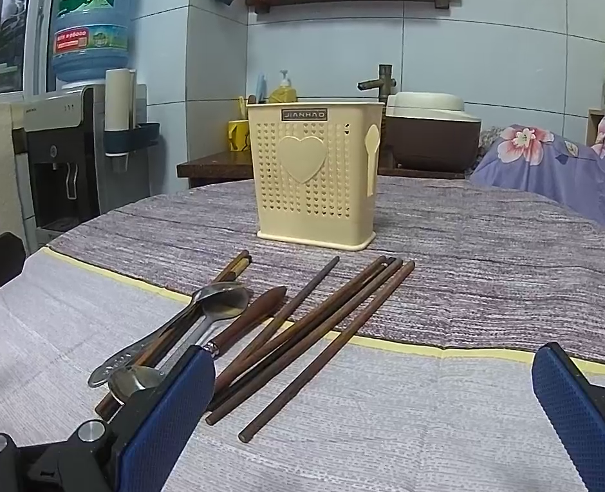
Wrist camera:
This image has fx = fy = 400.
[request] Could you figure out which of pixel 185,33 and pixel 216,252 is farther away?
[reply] Pixel 185,33
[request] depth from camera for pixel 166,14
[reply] 102.0 cm
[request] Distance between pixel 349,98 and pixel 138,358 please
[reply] 126.9 cm
